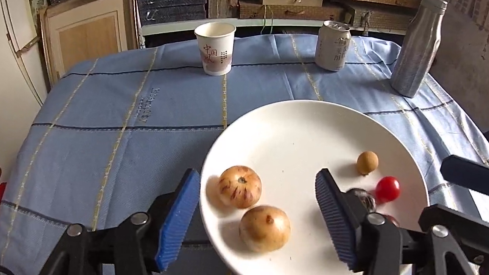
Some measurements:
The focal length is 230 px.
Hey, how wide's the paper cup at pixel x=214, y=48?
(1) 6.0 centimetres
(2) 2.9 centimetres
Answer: 1
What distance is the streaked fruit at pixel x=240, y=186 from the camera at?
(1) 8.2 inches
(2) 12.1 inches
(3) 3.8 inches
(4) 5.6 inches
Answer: 1
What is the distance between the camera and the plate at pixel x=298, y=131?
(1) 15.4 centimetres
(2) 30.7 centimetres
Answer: 2
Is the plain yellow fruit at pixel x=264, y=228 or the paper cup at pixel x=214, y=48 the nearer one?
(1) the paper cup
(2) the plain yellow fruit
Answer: 2
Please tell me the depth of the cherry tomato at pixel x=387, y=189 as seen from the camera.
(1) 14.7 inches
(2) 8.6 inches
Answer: 2
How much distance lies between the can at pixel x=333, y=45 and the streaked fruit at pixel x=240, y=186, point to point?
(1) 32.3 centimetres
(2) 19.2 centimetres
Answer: 1
